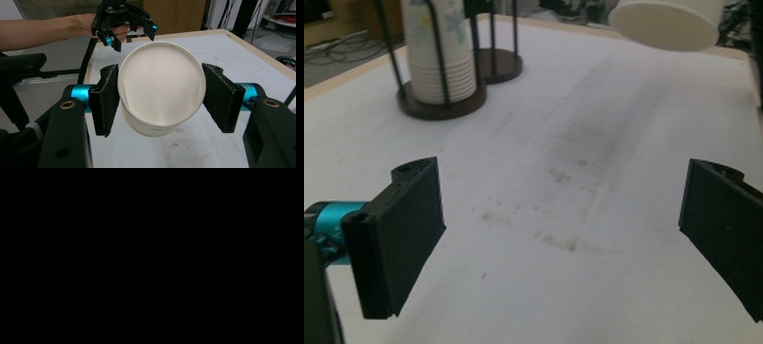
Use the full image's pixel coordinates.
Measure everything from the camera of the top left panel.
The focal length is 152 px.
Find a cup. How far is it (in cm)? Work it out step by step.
Location: (160, 91)
Edges: (120, 96), (205, 79)
Span in pixels = √((205 - 120)² + (96 - 79)²) = 87 px
True span ≈ 5.5 cm
Depth = focal length × true span / span in pixels = 152 × 5.5 / 87 = 9.6 cm
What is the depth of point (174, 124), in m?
0.093
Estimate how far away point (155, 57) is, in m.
0.102
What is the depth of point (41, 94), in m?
1.185
